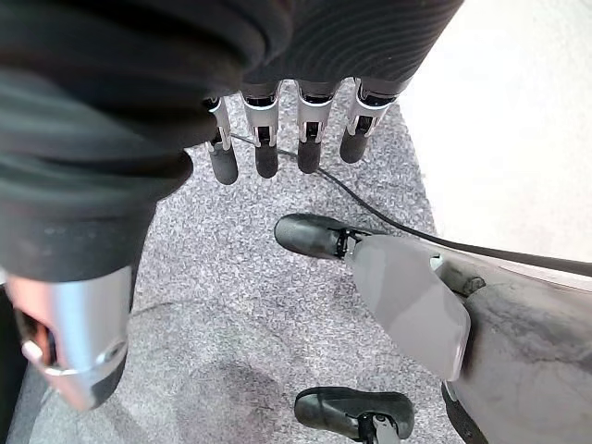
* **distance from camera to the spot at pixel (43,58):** 3.4 centimetres
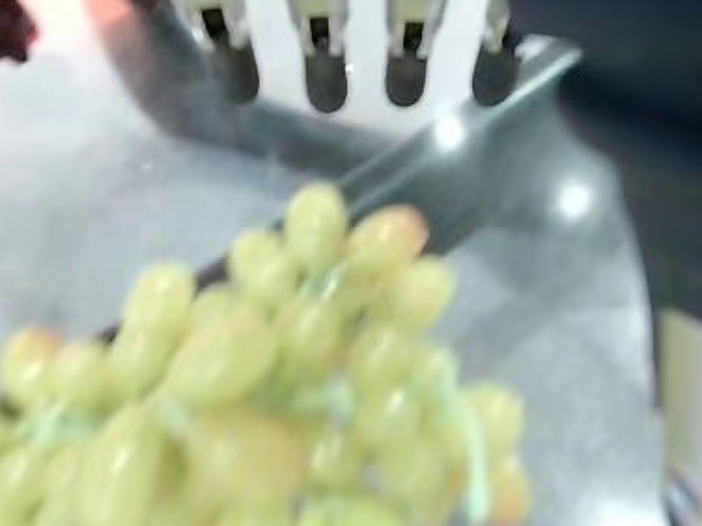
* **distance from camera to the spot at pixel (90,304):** 25.4 centimetres
